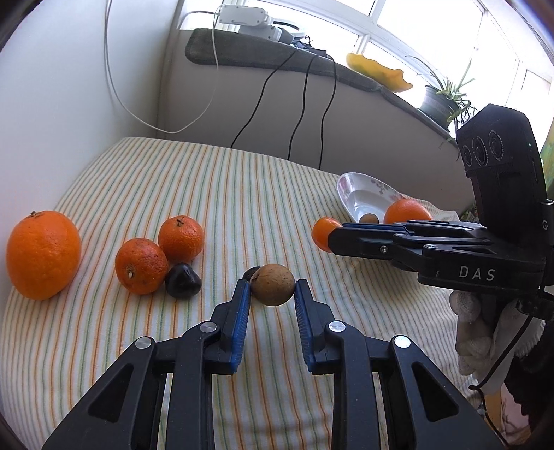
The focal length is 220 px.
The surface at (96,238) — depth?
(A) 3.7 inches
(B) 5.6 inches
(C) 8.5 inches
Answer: (B)
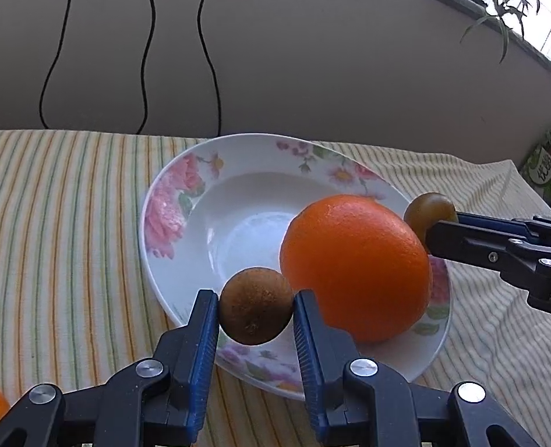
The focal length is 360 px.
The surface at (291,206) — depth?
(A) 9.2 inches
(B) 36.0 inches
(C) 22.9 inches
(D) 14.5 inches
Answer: (A)
